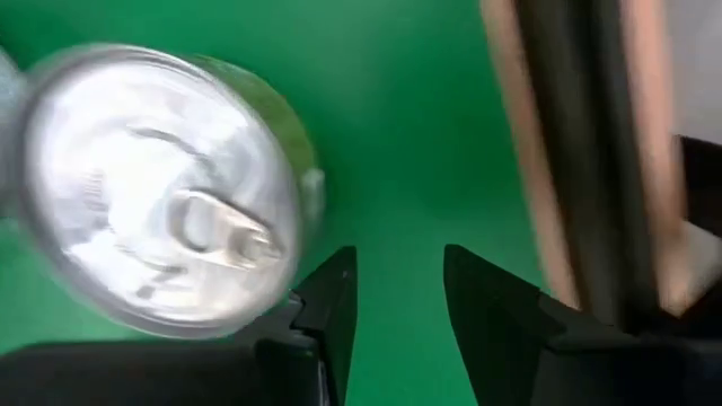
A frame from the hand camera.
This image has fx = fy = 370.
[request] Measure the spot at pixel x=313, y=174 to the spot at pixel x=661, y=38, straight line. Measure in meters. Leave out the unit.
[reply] 0.107
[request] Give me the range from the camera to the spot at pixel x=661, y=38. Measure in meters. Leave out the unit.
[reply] 0.100
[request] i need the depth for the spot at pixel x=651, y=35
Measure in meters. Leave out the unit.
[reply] 0.097
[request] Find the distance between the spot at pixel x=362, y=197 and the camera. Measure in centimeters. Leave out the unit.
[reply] 13.0
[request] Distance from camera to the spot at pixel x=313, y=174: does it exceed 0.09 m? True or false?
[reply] true
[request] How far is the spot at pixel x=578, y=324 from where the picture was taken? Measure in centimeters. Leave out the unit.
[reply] 6.2
